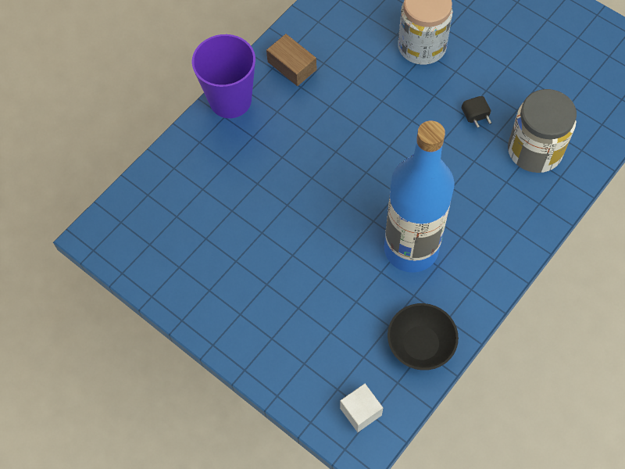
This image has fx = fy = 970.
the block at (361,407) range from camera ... 1.2 metres
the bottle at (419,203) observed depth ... 1.1 metres
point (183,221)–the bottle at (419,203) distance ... 0.4 metres
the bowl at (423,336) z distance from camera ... 1.3 metres
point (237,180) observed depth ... 1.4 metres
